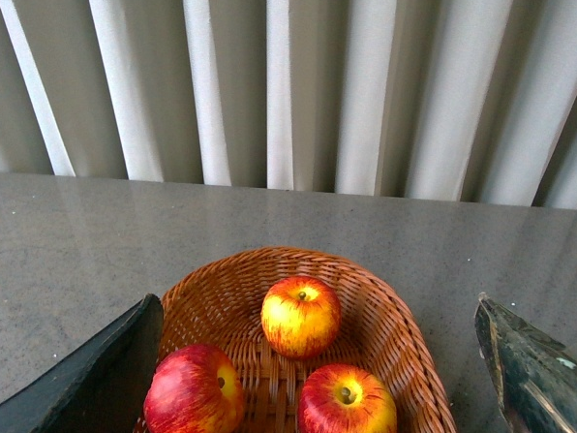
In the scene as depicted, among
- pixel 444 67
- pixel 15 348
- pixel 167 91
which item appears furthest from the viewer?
pixel 167 91

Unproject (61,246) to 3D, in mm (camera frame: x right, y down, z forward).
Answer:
(-332, 44, 552)

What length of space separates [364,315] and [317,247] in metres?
0.183

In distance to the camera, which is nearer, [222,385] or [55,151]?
[222,385]

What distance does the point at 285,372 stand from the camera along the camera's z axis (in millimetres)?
352

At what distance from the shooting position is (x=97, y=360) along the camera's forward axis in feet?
0.233

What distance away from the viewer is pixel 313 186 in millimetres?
723

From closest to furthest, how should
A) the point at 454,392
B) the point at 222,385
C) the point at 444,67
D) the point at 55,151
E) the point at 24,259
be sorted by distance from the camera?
1. the point at 222,385
2. the point at 454,392
3. the point at 24,259
4. the point at 444,67
5. the point at 55,151

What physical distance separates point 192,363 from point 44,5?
0.597 metres

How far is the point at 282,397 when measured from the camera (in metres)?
0.329

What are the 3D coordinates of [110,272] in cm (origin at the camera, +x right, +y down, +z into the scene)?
(-23.4, 7.4, 50.0)

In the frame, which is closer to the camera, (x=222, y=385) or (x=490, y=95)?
(x=222, y=385)

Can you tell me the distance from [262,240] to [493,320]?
482mm

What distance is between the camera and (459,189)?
0.687 meters

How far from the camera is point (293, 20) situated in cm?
54.4

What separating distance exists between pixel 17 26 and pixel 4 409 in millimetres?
695

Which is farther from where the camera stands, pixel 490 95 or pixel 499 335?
pixel 490 95

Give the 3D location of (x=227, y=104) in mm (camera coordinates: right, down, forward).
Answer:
(-100, -182, 630)

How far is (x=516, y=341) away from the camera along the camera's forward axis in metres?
0.082

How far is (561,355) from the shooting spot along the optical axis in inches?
2.96

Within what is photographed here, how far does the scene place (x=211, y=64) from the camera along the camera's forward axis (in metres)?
0.585

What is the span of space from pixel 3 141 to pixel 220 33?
0.490 m

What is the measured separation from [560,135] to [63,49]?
0.813 m
